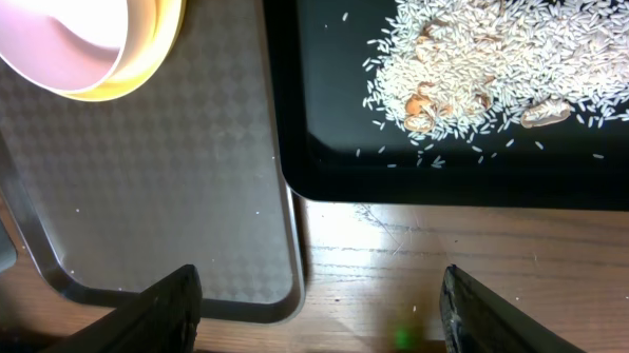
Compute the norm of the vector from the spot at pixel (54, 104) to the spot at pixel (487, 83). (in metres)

0.35 metres

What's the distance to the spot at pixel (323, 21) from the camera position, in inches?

9 inches

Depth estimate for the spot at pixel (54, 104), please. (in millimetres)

298 millimetres

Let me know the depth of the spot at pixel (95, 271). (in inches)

15 inches

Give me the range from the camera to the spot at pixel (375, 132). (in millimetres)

246 millimetres

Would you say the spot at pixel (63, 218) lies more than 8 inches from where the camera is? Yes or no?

yes

